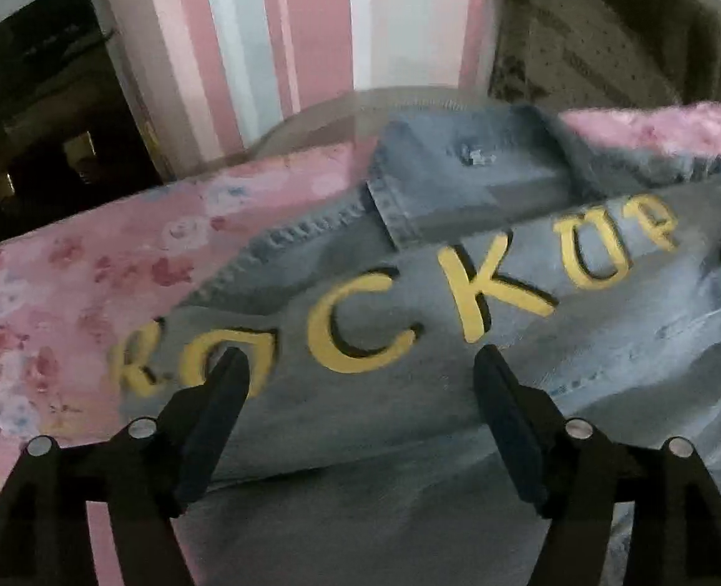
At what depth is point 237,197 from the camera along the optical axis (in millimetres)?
240

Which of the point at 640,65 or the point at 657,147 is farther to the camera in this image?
the point at 640,65

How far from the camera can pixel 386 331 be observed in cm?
13.9

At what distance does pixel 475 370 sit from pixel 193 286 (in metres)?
0.160

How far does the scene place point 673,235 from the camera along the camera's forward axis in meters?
0.144

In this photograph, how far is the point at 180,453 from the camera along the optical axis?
0.069 meters

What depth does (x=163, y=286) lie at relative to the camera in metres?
0.205

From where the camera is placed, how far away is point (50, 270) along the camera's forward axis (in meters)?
0.215

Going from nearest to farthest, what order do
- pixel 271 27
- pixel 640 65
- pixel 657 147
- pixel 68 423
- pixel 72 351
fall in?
pixel 68 423
pixel 72 351
pixel 657 147
pixel 640 65
pixel 271 27

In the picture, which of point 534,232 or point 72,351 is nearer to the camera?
point 534,232

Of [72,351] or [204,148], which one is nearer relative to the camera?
[72,351]

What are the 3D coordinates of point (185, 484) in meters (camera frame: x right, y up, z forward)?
(-0.036, -0.040, 0.067)

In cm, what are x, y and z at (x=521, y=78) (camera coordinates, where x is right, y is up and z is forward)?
(33.7, 43.4, 65.6)

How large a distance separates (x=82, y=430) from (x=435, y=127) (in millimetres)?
288

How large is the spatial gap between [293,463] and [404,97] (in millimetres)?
743

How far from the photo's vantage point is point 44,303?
0.199 metres

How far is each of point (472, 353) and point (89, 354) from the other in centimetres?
20.1

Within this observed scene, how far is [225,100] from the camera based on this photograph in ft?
2.042

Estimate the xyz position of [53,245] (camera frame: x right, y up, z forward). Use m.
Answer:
(-0.237, 0.030, 0.227)

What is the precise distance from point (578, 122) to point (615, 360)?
254 mm

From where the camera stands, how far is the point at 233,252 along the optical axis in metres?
0.216

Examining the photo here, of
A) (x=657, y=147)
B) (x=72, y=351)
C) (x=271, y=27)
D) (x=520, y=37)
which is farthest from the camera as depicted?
(x=520, y=37)

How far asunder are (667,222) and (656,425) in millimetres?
101
